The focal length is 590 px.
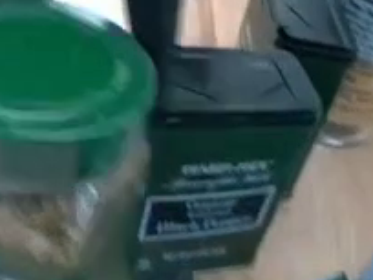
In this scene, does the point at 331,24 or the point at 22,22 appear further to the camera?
the point at 331,24

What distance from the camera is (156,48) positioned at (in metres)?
0.14

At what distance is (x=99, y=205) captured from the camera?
0.13 meters

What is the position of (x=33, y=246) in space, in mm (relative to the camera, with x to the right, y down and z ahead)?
(-30, 22, 126)

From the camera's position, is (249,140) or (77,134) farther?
(249,140)

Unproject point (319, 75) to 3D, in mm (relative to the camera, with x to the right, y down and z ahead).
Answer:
(47, -23, 208)

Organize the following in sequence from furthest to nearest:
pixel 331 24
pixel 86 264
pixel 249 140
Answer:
pixel 331 24 > pixel 249 140 > pixel 86 264

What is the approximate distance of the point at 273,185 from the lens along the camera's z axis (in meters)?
0.20

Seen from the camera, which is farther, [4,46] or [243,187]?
[243,187]

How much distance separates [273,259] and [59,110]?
0.470ft

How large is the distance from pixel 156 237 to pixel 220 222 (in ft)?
0.07

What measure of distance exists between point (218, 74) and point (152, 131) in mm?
28

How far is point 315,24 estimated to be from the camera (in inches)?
8.26

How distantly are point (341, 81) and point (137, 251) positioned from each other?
0.304 feet

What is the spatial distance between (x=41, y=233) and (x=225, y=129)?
63mm

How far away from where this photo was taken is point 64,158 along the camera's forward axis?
0.11m

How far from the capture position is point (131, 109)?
0.12 meters

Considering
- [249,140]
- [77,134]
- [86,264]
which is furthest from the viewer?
[249,140]

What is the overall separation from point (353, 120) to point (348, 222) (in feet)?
0.17

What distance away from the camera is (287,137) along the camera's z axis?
0.18 metres

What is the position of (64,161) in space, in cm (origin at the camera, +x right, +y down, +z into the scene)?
(-2.1, 0.4, 11.3)

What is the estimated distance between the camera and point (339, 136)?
288 mm

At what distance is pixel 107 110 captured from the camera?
11.5 centimetres
